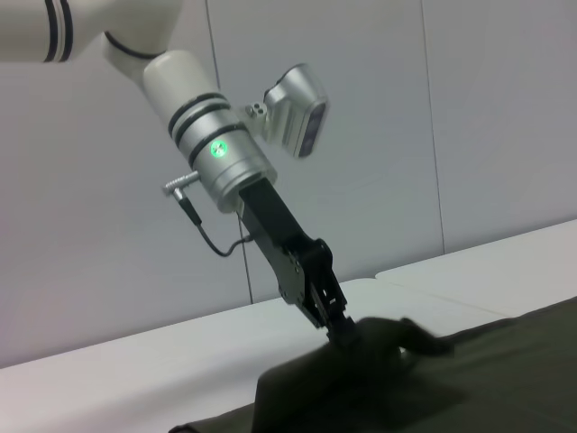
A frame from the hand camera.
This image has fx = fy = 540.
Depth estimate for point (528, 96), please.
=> I'd estimate 1.072 m.
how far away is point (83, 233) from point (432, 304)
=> Around 0.491 m, point to point.
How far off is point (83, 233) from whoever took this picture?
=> Looks like 0.768 m.
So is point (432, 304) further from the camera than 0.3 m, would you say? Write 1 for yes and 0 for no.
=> 1
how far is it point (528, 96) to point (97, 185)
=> approx 0.814 m
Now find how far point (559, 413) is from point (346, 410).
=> It comes to 0.165 m.
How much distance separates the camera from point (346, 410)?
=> Close to 0.466 m.
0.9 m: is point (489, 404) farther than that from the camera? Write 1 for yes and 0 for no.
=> 0
